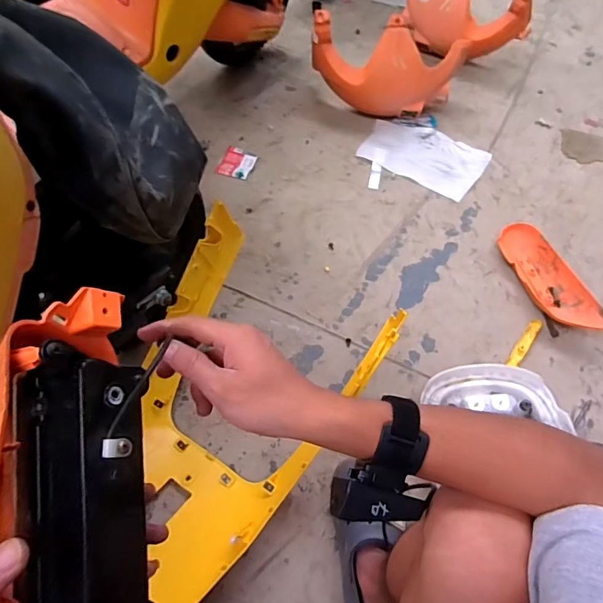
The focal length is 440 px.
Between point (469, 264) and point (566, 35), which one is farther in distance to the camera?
point (566, 35)

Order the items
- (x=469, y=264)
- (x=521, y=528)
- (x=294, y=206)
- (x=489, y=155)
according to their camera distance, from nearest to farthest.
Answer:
(x=521, y=528) < (x=469, y=264) < (x=294, y=206) < (x=489, y=155)

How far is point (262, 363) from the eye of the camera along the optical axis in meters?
0.319

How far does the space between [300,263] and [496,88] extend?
965 millimetres

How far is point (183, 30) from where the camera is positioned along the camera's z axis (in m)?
1.089

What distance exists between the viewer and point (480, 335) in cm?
90.5

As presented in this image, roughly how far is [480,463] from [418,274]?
0.732 metres

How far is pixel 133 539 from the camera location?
0.875 feet

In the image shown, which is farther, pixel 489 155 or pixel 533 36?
pixel 533 36

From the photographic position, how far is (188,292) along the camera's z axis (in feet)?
2.500

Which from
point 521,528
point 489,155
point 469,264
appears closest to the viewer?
point 521,528

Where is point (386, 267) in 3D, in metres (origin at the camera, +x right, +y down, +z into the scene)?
(0.196, -0.072, 1.008)

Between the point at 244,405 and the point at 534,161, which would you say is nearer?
the point at 244,405

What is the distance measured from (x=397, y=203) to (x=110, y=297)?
3.059ft

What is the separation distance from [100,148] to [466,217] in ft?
2.890

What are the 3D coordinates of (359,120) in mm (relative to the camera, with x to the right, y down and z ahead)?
(173, -513, 1319)

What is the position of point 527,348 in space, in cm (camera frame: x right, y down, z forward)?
(46.7, 9.9, 87.4)

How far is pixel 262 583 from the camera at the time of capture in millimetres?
648

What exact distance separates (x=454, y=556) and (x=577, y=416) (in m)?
0.662

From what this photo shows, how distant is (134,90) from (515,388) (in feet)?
2.503

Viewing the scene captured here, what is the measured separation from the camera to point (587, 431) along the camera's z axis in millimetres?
773

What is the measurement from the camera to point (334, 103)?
4.514ft

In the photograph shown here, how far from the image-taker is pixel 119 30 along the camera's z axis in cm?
105.0
